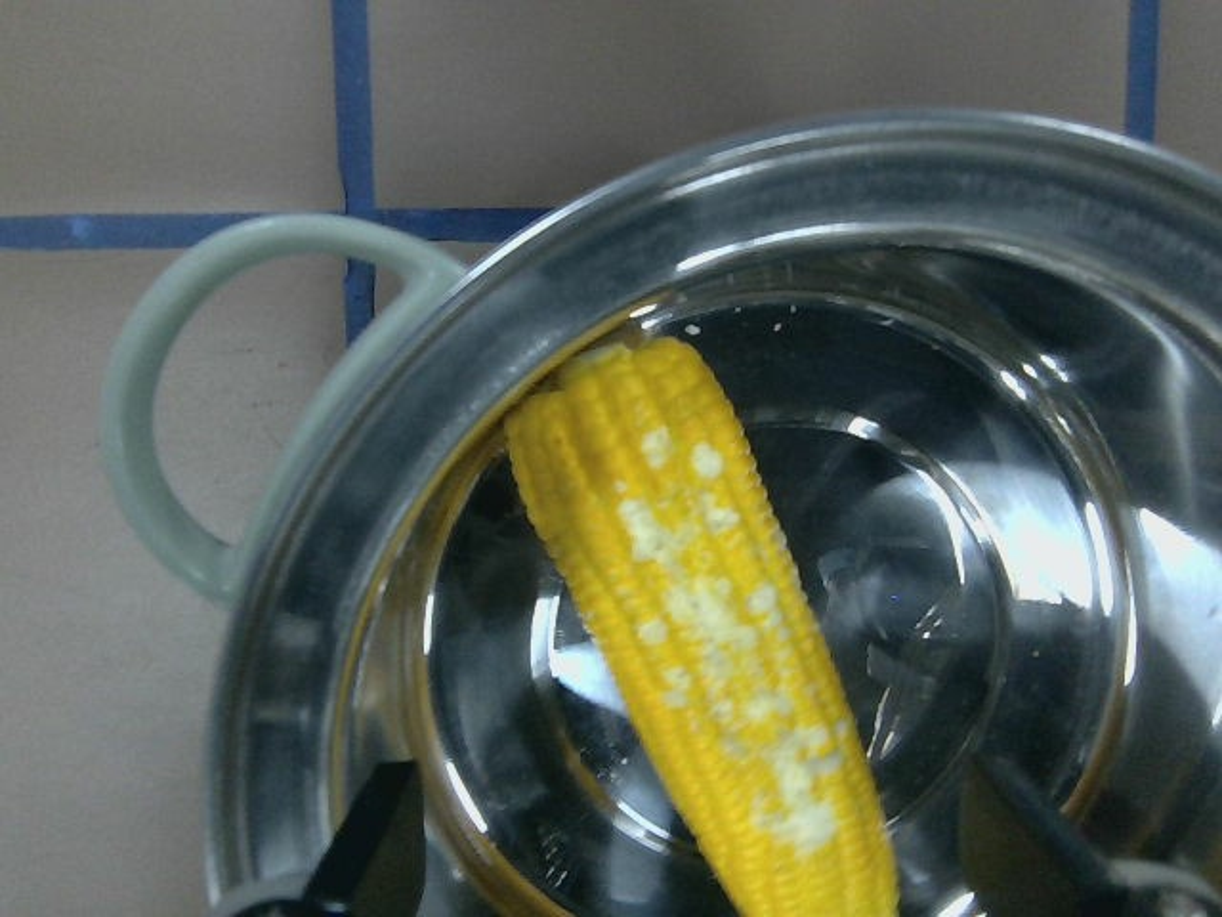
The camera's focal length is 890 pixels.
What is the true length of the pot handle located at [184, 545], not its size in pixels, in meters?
About 0.063 m.

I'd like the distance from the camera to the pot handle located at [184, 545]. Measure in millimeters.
The camera is 148 mm from the pot handle located at [184, 545].

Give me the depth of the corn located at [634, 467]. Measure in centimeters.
Somewhere near 18.0 cm.

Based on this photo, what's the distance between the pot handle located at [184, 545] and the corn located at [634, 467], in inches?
The distance is about 3.3 in.

